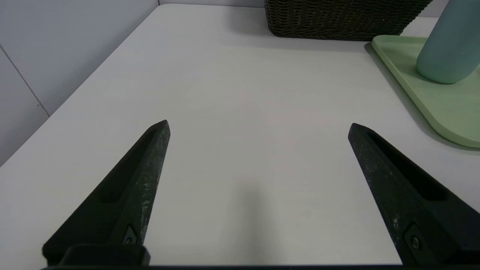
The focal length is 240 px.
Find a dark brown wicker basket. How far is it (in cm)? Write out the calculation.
Location: (344, 20)
Edge pixels: (267, 20), (411, 20)
Size in the image = 411 - 267 = 144 px
Actual size ≈ 24.0 cm
Distance from the camera = focal length * actual size / size in the image = 240 * 24.0 / 144 = 40.0 cm
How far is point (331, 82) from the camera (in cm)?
33.2
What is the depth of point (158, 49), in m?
0.39
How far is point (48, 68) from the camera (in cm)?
28.0
